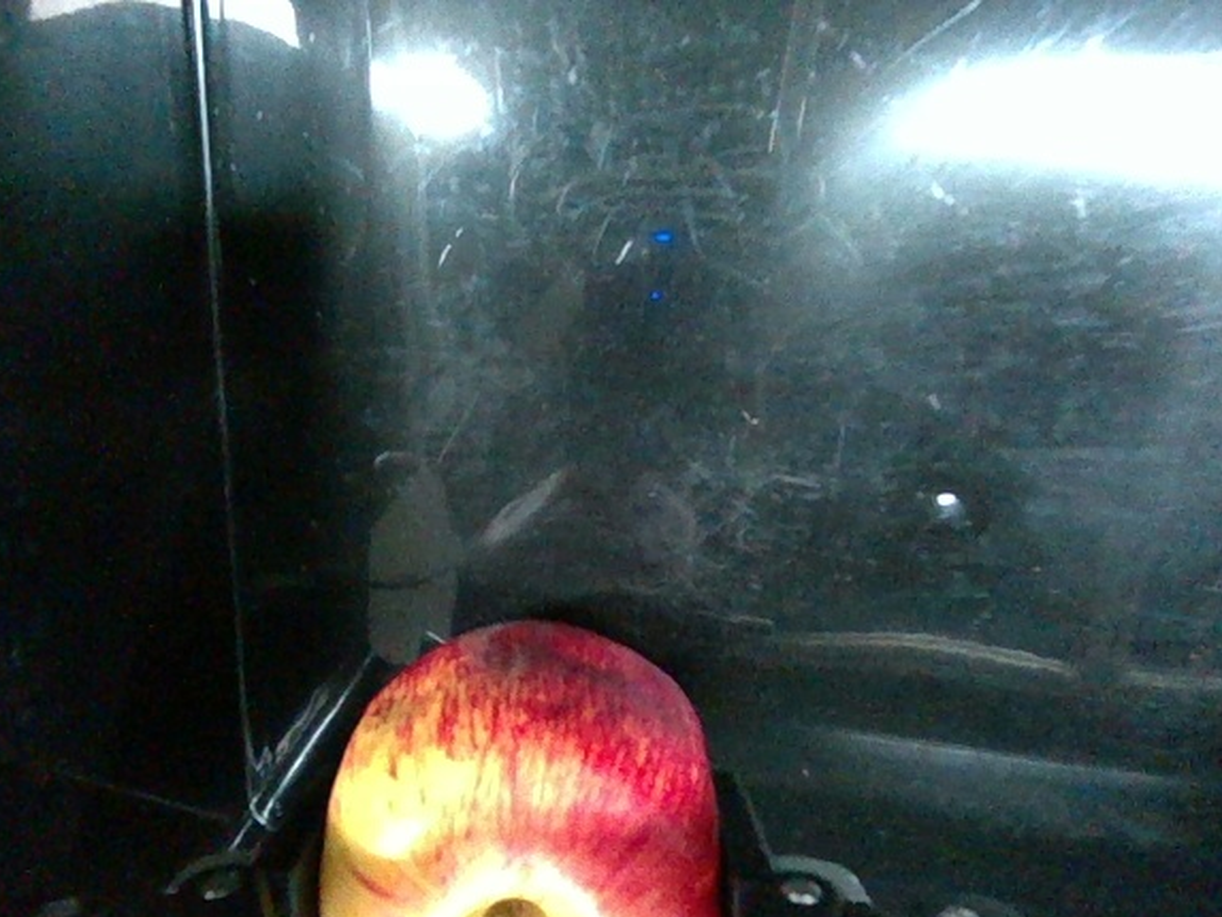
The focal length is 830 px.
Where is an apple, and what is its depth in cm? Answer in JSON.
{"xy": [523, 832], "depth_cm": 11.7}
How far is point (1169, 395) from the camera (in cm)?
15.0
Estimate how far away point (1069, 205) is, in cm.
14.1
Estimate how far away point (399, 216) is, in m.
0.157
